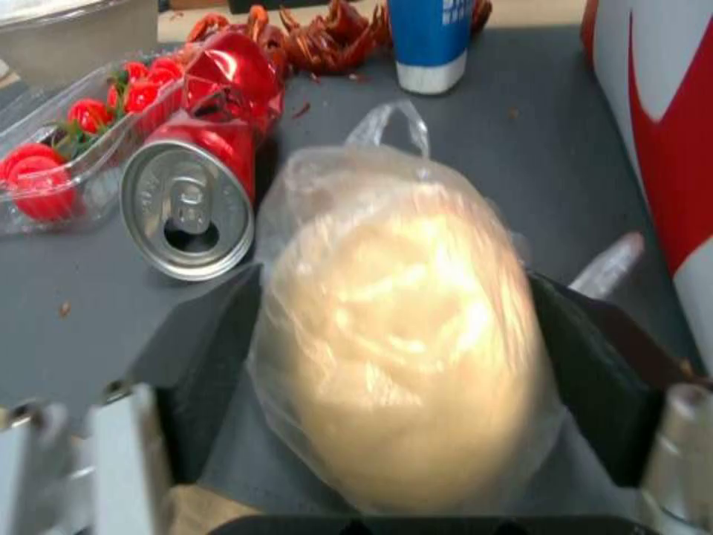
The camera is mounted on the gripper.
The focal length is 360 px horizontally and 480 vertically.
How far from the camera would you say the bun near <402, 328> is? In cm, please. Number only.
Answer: 9.0
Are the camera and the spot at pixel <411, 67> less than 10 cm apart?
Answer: nope
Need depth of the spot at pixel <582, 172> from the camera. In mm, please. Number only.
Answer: 194
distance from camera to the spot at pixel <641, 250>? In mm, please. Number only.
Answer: 145
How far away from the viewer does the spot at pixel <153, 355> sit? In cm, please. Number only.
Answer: 8.6
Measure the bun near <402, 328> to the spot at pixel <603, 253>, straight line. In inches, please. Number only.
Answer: 4.2
